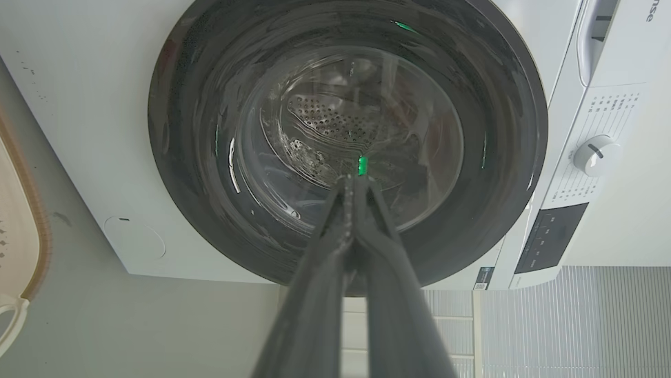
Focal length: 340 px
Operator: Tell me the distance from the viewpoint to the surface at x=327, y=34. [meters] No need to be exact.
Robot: Maybe 0.35 m.
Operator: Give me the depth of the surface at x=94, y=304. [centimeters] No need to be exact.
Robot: Roughly 66 cm.
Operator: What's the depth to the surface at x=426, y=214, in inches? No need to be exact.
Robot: Its depth is about 20 in.
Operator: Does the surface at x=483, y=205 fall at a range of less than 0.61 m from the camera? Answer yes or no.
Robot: Yes.
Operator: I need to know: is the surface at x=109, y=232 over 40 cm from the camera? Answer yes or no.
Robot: Yes.
